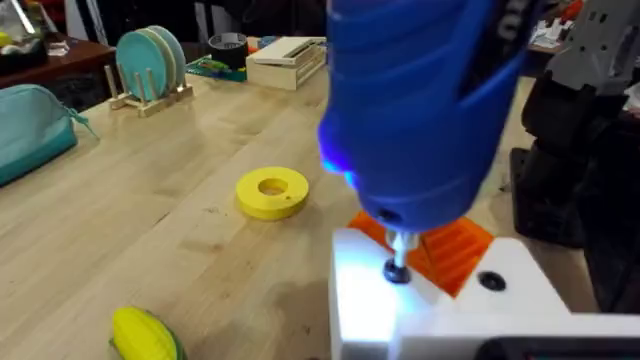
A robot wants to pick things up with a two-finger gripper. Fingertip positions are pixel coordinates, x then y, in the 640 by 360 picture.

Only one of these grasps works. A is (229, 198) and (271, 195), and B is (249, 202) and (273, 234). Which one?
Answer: A

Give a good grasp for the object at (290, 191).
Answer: [[272, 194], [299, 223]]

